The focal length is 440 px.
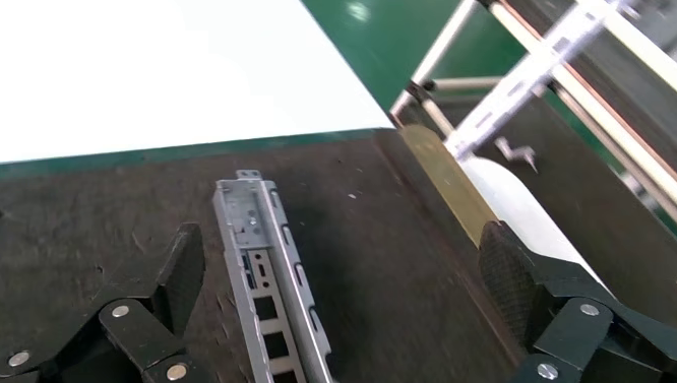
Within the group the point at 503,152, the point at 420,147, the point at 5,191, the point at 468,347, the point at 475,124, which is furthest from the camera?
the point at 503,152

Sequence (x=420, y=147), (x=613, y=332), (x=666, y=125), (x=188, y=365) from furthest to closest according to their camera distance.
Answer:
1. (x=666, y=125)
2. (x=420, y=147)
3. (x=613, y=332)
4. (x=188, y=365)

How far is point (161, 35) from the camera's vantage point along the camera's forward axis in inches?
14.52

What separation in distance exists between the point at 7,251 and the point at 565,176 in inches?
51.03

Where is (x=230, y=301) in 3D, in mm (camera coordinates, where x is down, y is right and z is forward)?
(59, -58, 231)

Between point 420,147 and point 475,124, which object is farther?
point 475,124

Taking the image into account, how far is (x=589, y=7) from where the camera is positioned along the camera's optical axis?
15.84 inches

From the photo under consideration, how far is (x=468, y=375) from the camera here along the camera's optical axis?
270mm

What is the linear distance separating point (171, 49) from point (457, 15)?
80.6 centimetres

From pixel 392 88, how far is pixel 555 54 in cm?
90.0

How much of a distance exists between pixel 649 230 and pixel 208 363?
1.465 metres

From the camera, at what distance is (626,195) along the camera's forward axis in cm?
136.7

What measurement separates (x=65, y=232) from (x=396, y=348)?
19.2cm

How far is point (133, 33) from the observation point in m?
0.350

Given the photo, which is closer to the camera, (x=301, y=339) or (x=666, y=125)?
(x=301, y=339)

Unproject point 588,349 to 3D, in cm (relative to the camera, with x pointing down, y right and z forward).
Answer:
(3.3, 5.2, 9.2)

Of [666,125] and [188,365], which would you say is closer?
[188,365]

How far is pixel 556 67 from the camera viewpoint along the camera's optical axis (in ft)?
1.417

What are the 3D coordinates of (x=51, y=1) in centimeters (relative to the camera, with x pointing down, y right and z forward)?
(-14.0, -21.1, 31.8)

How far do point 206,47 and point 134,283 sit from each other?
1.067ft

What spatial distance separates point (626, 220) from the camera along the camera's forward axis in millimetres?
1276

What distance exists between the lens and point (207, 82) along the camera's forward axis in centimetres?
36.6

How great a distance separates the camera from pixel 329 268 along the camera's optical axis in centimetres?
27.2
